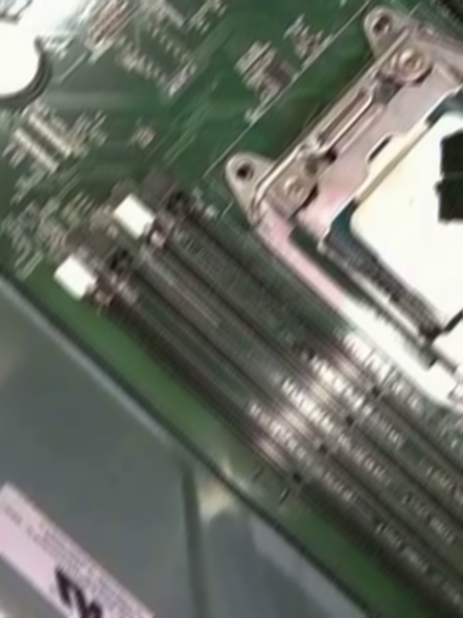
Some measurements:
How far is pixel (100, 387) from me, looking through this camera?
roughly 189 mm

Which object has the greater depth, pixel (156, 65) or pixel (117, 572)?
pixel (156, 65)

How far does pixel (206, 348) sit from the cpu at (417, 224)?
roughly 65 mm

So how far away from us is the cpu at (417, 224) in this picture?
roughly 196 mm

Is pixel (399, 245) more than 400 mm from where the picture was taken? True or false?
false

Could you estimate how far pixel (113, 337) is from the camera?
roughly 198 mm

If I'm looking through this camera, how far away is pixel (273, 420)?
roughly 203 mm

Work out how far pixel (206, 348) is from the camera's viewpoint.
roughly 199 mm

